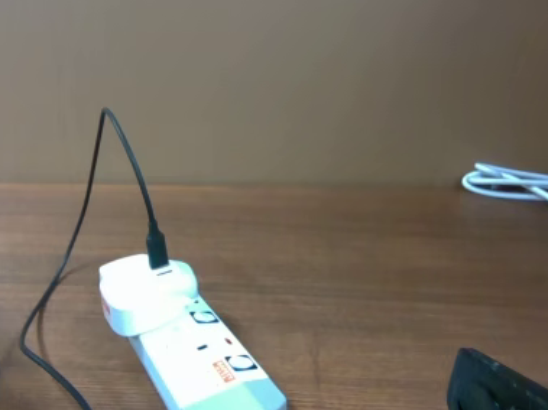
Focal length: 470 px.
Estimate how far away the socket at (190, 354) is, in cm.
33.2
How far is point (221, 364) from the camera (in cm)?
31.3
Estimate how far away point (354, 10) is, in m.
0.551
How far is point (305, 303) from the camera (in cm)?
41.0
